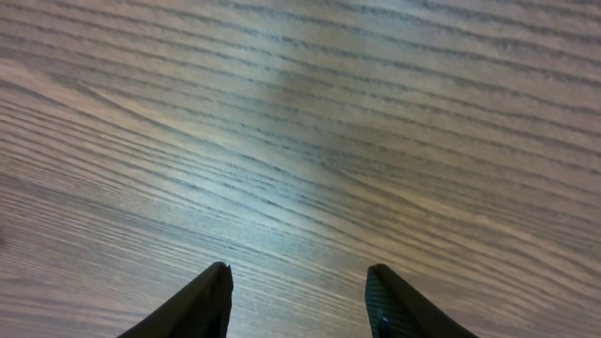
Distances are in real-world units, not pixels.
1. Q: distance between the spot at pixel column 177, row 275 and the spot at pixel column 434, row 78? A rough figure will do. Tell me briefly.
Approximately 0.20 m.
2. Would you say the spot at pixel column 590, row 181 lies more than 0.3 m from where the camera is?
No.
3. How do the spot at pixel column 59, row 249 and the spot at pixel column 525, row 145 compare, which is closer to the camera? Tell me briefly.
Should be the spot at pixel column 525, row 145.
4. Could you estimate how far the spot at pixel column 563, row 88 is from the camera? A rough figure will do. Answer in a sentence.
It's about 0.14 m away.
